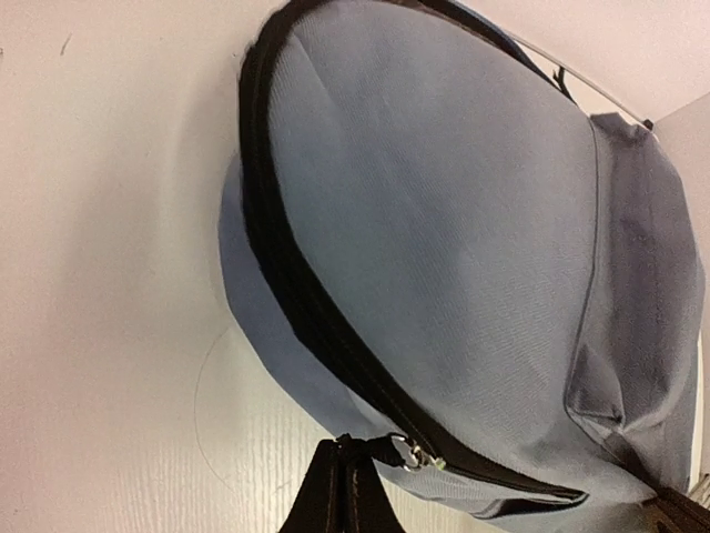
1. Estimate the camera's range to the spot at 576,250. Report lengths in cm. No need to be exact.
Approx. 14 cm
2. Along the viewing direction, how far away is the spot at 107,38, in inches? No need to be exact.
Approx. 9 in
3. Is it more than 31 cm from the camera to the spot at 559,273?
No
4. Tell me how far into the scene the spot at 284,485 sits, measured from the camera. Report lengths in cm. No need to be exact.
Approx. 20 cm
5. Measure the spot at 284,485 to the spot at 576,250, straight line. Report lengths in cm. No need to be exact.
Approx. 21 cm
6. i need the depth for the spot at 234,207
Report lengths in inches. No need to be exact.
Approx. 9 in
